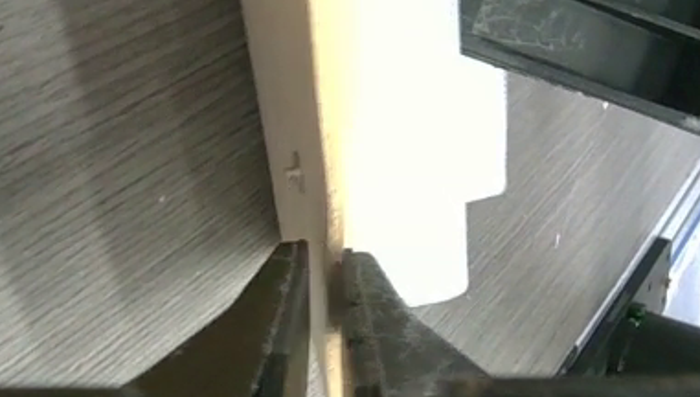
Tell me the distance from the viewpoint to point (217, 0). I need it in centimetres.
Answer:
The estimated depth of point (217, 0) from the camera is 18.9 cm.
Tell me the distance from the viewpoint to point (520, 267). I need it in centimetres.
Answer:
Measured from the camera, point (520, 267) is 39.1 cm away.
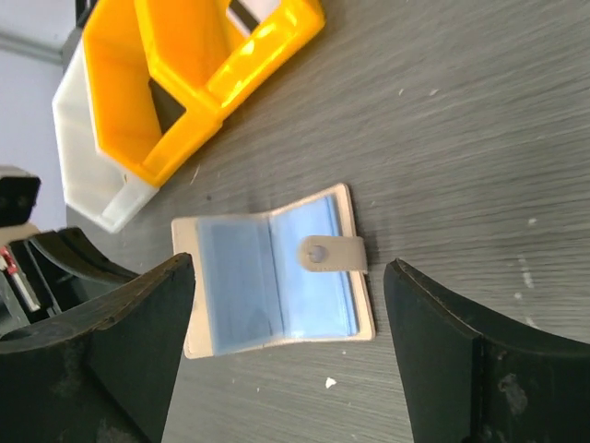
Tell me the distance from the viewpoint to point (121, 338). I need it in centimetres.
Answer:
The estimated depth of point (121, 338) from the camera is 8.8 cm.
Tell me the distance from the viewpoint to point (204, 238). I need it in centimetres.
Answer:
Measured from the camera, point (204, 238) is 28.0 cm away.
